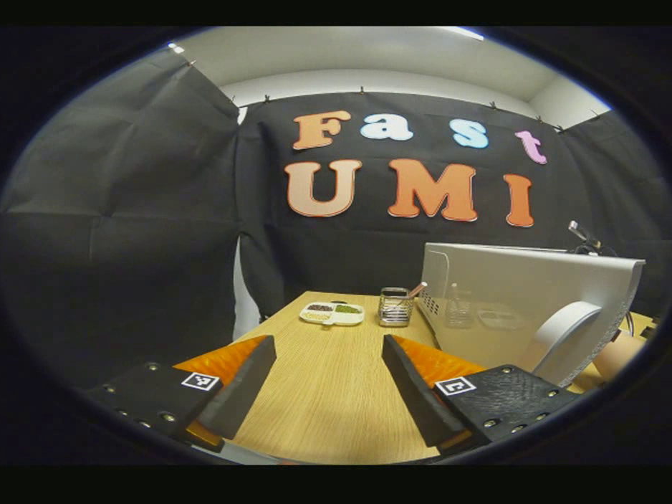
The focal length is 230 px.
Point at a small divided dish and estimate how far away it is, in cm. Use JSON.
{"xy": [332, 313], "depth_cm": 57.3}
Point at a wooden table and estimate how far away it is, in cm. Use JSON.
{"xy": [328, 403], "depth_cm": 23.0}
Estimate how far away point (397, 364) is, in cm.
11.3
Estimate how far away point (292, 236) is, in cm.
98.5
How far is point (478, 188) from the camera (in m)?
0.802
